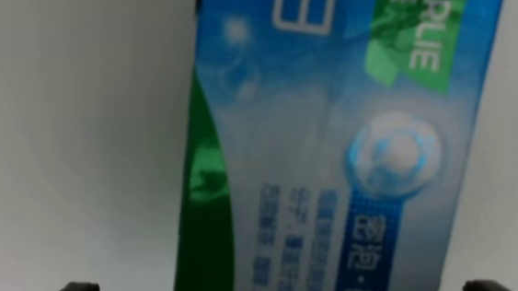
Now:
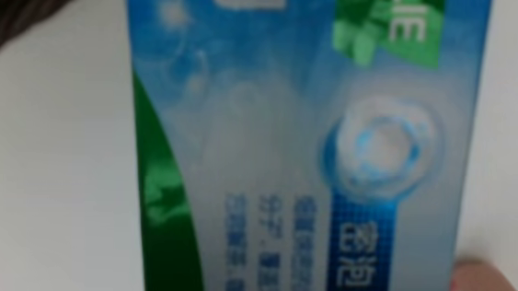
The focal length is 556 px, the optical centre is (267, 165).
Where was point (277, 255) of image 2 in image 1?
moved
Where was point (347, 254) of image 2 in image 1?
moved
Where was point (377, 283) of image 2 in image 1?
moved
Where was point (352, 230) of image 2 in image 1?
moved
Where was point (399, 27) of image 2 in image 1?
moved
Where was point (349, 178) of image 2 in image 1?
moved
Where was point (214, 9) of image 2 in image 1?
moved
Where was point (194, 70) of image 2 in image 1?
moved
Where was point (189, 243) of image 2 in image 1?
moved
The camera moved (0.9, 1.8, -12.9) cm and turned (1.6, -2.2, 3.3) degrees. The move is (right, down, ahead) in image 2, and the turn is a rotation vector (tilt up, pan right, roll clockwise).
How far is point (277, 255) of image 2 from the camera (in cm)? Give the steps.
Same point in image 1: it moved, so can't triangulate
Depth by eye ≈ 8.1 cm
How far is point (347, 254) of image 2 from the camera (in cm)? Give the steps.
Same point in image 1: it moved, so can't triangulate
Depth by eye ≈ 8.0 cm
